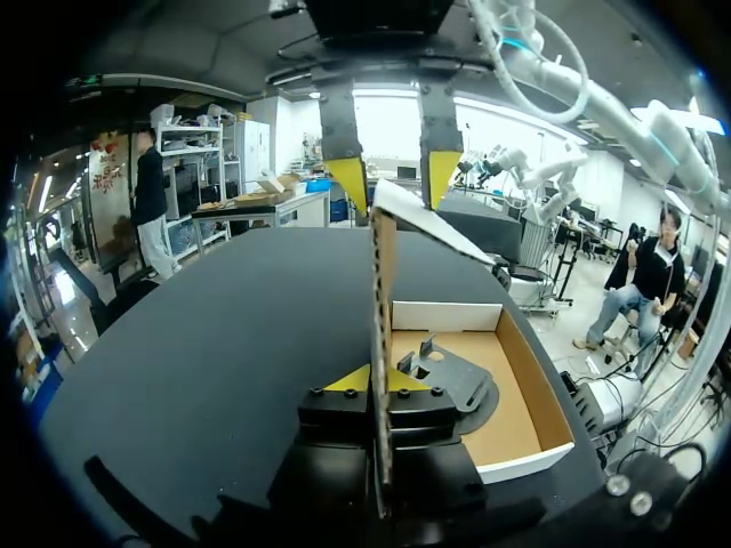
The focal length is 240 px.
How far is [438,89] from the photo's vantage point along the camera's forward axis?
10.6cm

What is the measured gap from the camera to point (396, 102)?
360.3 centimetres

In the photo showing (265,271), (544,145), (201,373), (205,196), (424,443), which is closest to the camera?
(424,443)

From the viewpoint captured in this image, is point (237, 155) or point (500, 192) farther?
point (500, 192)

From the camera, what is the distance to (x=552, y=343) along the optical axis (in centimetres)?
131.6

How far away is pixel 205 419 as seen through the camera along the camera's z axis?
15.5 cm

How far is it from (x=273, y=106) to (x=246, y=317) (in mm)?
4679

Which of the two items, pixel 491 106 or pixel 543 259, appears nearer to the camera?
pixel 543 259

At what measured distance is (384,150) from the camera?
13.338 ft

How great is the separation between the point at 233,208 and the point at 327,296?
50.68 inches

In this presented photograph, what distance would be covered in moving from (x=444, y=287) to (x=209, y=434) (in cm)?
39.6

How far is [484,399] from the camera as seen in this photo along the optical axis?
7.56 inches

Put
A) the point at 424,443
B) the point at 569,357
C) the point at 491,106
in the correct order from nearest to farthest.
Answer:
the point at 424,443 < the point at 569,357 < the point at 491,106

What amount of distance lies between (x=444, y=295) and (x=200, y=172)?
10.856 feet

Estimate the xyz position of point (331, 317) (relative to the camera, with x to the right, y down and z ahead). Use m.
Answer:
(-0.059, 0.048, 0.318)

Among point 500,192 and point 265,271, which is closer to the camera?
point 265,271

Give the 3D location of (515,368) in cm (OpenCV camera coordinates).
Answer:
(15.4, 9.5, 22.1)

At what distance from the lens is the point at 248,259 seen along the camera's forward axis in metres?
0.494

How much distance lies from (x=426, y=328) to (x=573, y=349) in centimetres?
169.5

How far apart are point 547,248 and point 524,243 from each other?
0.209m

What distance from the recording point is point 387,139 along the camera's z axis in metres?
3.968

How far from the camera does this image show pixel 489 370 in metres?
0.233

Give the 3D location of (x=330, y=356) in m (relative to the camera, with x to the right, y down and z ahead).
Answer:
(-0.050, 0.082, 0.253)
